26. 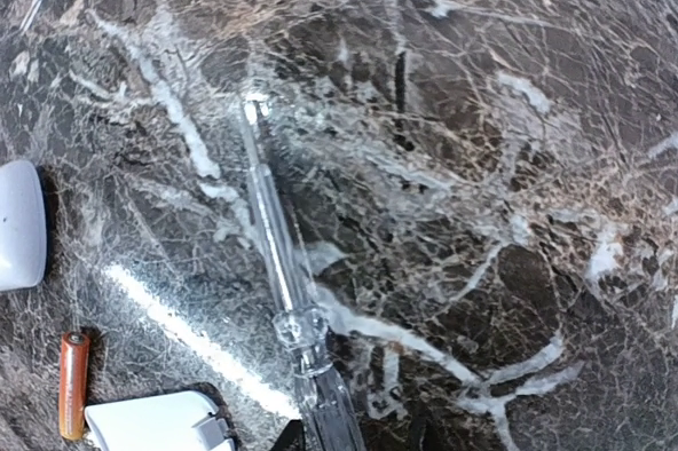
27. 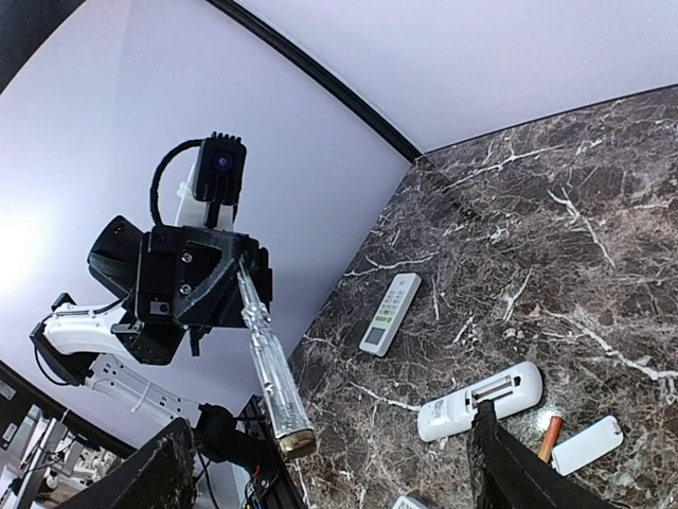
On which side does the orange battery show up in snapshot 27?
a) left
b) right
b) right
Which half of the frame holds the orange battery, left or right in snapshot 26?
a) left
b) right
a) left
